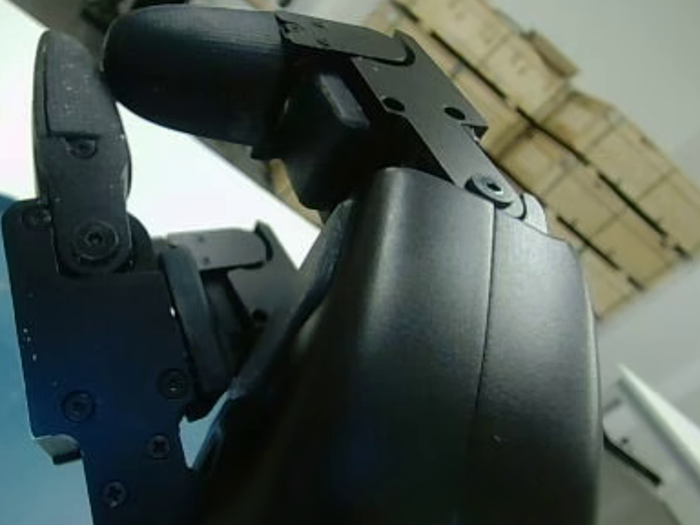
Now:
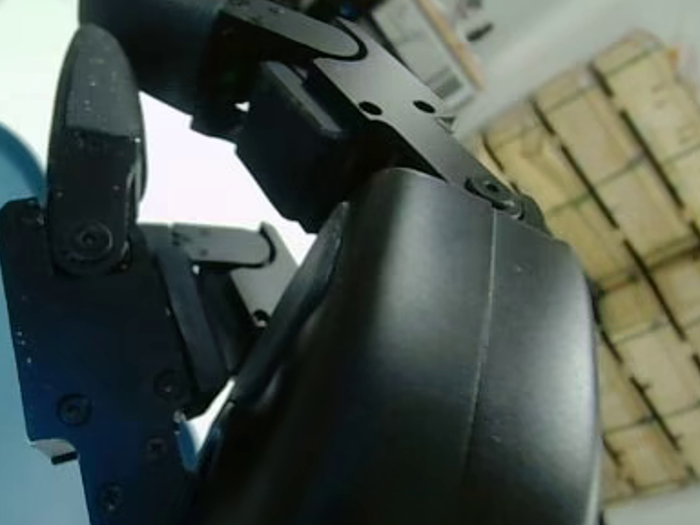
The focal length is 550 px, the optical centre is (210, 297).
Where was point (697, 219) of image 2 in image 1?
[520, 104]
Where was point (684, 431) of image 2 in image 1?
hidden
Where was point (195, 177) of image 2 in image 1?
[155, 192]
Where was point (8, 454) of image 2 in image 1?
hidden
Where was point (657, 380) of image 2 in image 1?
hidden
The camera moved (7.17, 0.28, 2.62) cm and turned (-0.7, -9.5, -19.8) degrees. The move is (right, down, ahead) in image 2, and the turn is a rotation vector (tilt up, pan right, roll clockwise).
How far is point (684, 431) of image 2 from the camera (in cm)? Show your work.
Same point in image 1: hidden, so can't triangulate
Depth ≈ 261.7 cm
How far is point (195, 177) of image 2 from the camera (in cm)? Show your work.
Same point in image 1: (155, 192)
Lens distortion: small
Corrected for the turn = (155, 192) rotated by (0.7, 9.5, 19.8) degrees = (285, 188)
Shift in x = 285 − 195 = 90 px
Pixels from centre = 285 − 210 = 75 px
Depth = (focal length × move right − pixels from centre × move ahead) / shift = (550 × 7.17 − 75 × 2.62) / 90 = (3943.5 − 196.5) / 90 = 3747 / 90 = 41.6 cm
